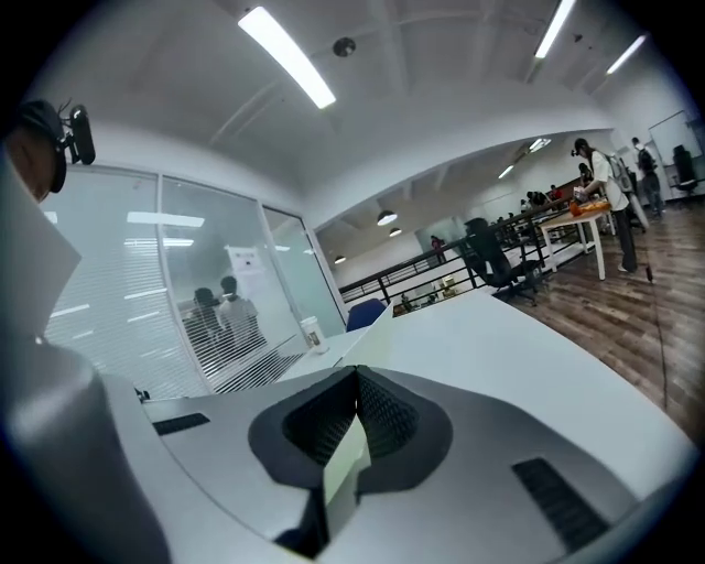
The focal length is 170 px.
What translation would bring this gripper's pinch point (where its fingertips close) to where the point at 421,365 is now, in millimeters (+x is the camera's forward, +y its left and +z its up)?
(320, -188, -177)

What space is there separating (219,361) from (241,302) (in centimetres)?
46.9

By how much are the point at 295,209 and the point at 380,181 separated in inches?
51.86

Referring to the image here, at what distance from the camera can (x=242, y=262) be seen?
4.078 ft

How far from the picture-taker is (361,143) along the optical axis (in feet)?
7.19

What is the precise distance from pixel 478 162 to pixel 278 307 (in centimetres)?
503.8

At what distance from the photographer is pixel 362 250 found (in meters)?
4.75

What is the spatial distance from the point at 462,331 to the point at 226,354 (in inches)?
51.32

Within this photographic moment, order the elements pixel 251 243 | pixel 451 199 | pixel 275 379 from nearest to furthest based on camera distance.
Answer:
pixel 275 379
pixel 251 243
pixel 451 199

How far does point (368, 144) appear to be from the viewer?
217.3 cm

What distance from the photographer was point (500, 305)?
49.8 cm

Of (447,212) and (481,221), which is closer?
(481,221)

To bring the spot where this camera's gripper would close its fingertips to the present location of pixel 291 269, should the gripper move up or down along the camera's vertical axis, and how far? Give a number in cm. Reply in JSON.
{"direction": "up", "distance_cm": 22.0}

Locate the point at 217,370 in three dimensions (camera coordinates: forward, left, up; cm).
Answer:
(78.1, 86.2, -53.8)

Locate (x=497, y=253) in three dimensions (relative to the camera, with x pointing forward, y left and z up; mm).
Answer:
(1410, -1446, 308)

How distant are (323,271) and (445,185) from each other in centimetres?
371.1

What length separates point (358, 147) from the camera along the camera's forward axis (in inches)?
87.22

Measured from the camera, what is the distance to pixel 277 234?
1814 millimetres

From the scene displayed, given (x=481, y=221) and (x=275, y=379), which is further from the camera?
(x=481, y=221)

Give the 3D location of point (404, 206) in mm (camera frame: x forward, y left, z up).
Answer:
(4037, -1244, 2016)

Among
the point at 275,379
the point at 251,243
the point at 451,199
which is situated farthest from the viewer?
the point at 451,199

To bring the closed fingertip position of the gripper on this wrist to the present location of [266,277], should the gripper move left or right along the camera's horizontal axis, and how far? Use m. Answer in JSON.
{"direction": "left", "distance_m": 0.844}

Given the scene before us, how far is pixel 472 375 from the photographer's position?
0.30m

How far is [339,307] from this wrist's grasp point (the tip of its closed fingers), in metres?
2.48

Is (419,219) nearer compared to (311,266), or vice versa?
(311,266)

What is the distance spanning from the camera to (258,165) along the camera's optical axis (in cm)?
172.0

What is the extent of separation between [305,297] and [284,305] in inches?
15.82
